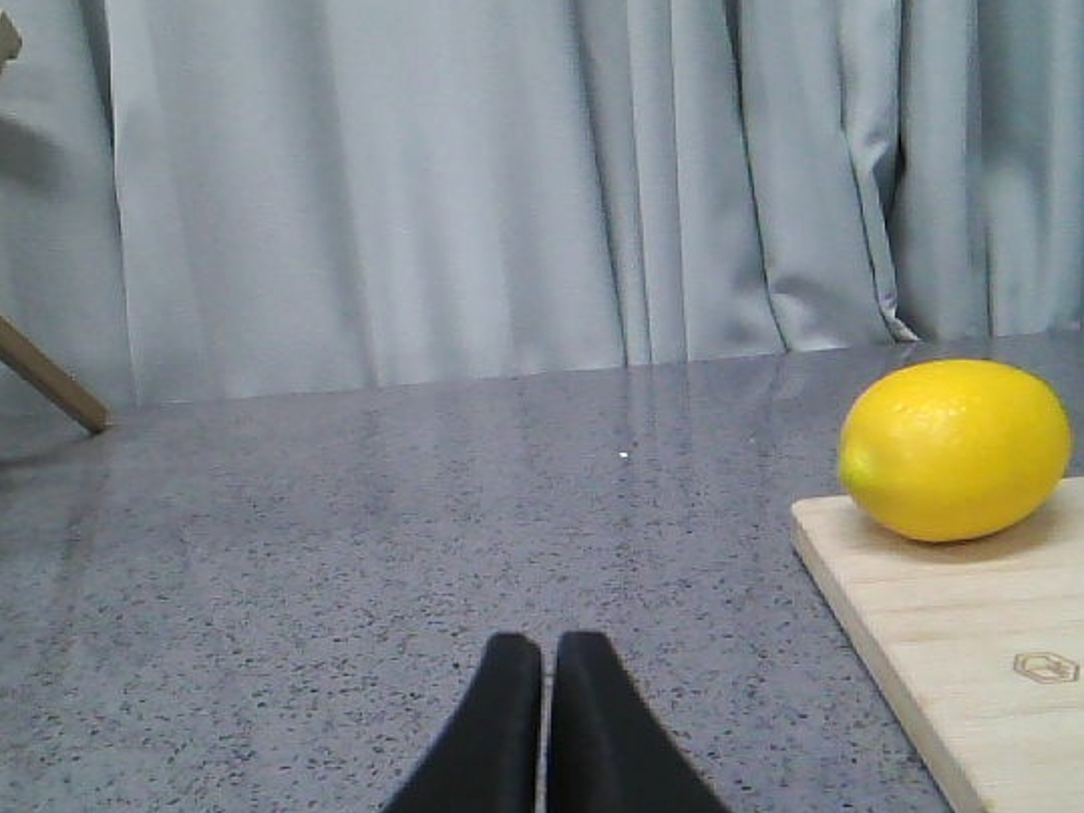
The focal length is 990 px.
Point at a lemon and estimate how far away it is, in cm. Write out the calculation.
Pixel: (956, 445)
Endpoints: (955, 359), (955, 540)
Size in pixels = 540 - 359 = 181 px
Real size ≈ 6.6 cm
Depth = focal length · real size / size in pixels = 990 · 6.6 / 181 = 36.1 cm
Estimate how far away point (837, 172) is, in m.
0.680
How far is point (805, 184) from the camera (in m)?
0.688
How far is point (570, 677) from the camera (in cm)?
10.0
